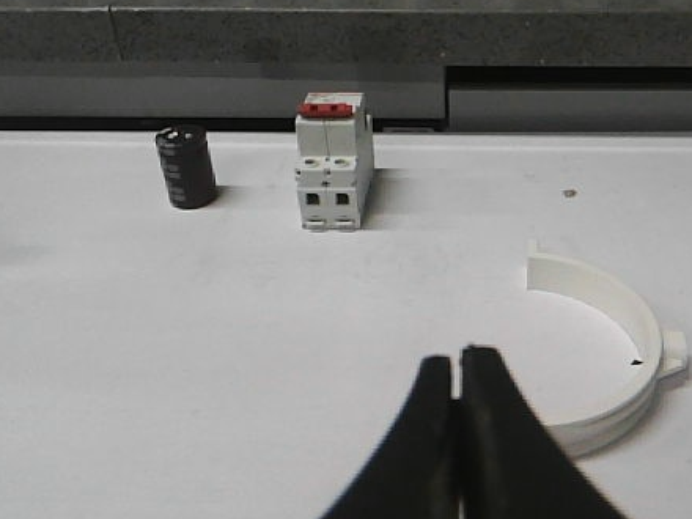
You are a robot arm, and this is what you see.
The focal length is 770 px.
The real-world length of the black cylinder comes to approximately 0.051 metres.
